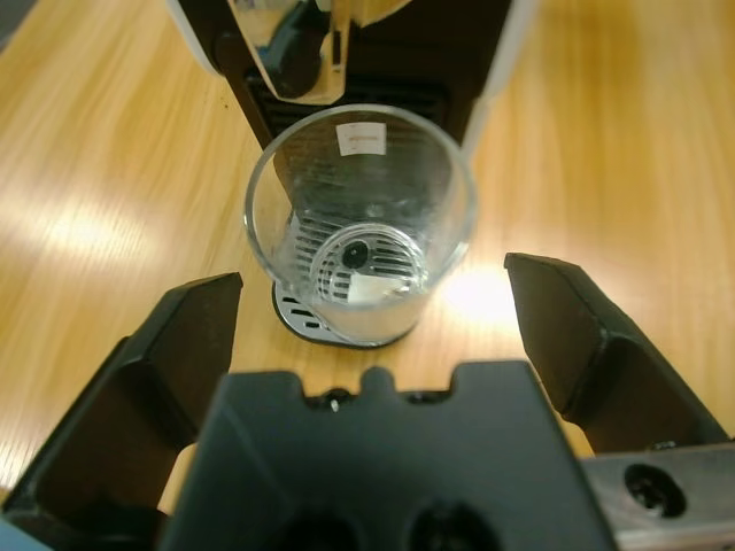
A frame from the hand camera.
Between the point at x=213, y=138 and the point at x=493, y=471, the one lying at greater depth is the point at x=213, y=138.
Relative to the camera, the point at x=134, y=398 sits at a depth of 69 mm.
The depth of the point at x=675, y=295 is 203 mm.
